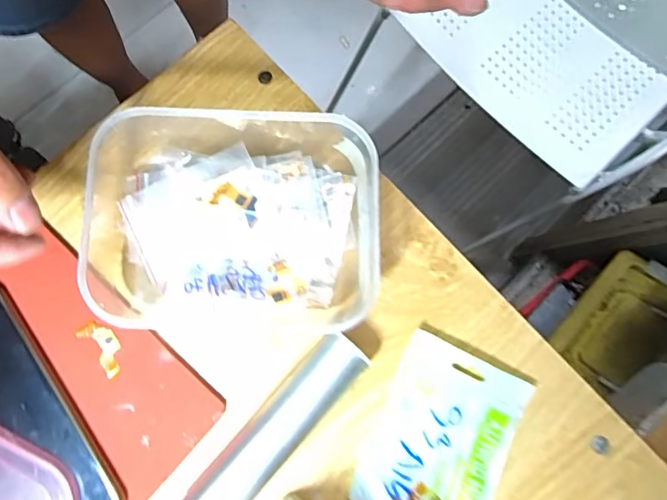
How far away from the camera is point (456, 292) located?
1.223 feet

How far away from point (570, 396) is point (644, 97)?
565mm

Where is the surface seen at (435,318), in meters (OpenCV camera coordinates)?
(0.067, 0.045, 0.367)

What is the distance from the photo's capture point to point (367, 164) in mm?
318

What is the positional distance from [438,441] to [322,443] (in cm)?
7.7

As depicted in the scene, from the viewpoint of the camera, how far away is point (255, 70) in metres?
0.37

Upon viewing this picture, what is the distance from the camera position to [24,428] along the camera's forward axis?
300mm

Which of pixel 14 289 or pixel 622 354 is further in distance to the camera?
pixel 622 354

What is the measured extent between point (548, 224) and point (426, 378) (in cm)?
85.4

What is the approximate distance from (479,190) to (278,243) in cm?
94.3

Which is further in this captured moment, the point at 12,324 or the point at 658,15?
the point at 658,15

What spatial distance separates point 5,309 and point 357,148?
25.2 centimetres

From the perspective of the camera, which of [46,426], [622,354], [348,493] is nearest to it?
[46,426]

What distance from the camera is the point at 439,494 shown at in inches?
13.77

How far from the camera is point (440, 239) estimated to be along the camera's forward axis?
376mm

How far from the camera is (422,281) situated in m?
0.37

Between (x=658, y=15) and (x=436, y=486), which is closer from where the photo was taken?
(x=436, y=486)

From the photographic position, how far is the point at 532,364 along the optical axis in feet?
1.22

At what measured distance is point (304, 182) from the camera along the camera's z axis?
0.34 m

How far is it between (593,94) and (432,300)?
1.801 feet

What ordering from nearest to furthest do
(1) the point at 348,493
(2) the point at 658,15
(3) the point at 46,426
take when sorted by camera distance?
(3) the point at 46,426, (1) the point at 348,493, (2) the point at 658,15

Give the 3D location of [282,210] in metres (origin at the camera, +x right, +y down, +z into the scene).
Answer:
(-0.036, -0.028, 0.338)

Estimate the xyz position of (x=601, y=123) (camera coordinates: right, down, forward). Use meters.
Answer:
(0.368, -0.182, 0.745)
